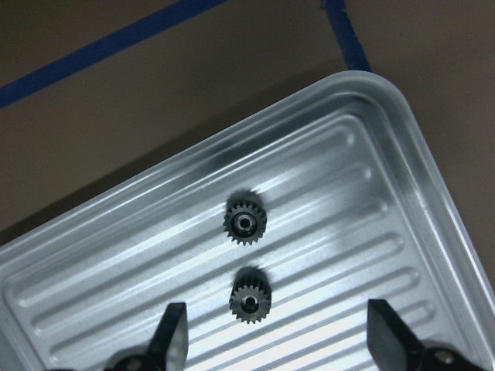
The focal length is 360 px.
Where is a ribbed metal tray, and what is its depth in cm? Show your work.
Location: (363, 147)
Edges: (49, 221), (462, 221)
Size in the image = 462 − 49 = 413 px
Actual size ≈ 20.5 cm
Depth = focal length × actual size / size in the image = 360 × 20.5 / 413 = 17.9 cm
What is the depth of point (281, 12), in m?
0.177
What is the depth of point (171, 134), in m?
0.188
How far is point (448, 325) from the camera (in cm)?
18.9
